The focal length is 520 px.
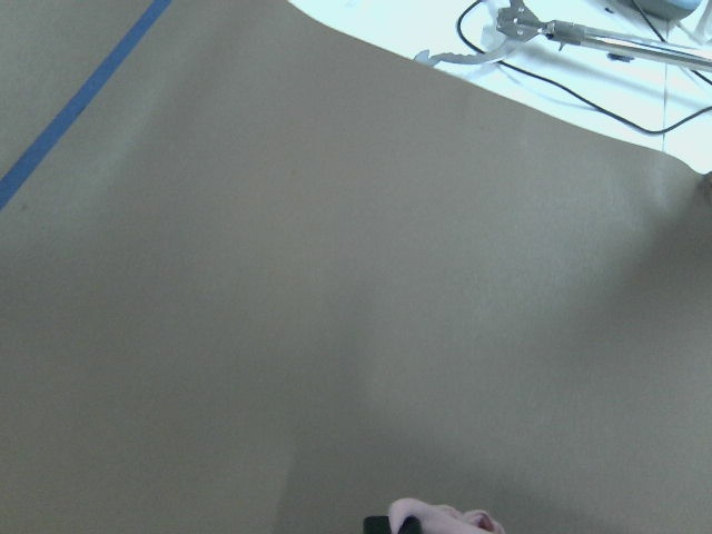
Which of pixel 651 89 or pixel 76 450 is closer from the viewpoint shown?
pixel 76 450

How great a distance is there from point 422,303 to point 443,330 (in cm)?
1.7

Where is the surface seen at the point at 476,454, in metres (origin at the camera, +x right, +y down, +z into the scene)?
(0.054, 0.083, 0.233)

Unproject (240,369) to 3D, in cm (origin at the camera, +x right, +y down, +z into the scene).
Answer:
(-5.2, 4.5, 23.2)

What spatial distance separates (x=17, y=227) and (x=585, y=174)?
1.034ft

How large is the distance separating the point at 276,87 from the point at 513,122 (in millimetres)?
150

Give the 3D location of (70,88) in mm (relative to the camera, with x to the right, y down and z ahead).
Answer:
(-156, -99, 282)

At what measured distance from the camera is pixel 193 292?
0.244m

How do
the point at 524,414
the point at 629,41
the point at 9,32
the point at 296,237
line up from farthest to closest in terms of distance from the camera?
1. the point at 629,41
2. the point at 9,32
3. the point at 296,237
4. the point at 524,414

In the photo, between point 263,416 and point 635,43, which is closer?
point 263,416

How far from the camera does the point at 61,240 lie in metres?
0.243

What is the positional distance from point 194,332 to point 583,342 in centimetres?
19.5

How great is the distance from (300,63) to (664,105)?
16.08 inches

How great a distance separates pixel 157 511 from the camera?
0.201 m

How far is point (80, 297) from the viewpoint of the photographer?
233 mm

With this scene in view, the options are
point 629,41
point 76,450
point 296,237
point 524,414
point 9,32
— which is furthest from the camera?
point 629,41

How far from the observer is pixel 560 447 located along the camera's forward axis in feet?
0.792

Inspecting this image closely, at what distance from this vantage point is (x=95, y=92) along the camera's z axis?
284 mm

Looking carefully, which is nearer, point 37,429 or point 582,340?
point 37,429

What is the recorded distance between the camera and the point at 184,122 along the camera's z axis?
285 millimetres

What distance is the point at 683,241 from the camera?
0.312m

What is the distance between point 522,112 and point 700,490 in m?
0.233

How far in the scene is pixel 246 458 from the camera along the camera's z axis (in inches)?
8.46
